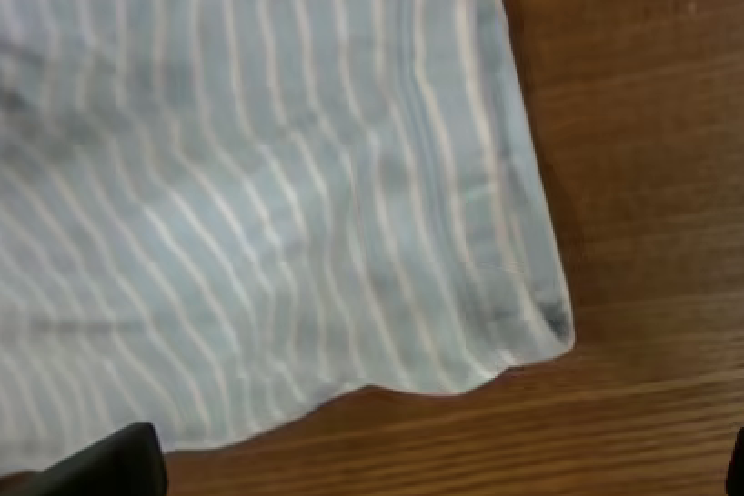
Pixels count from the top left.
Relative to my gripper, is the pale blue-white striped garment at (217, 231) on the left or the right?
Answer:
left
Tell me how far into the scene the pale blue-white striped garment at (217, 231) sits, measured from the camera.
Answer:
17.9 cm
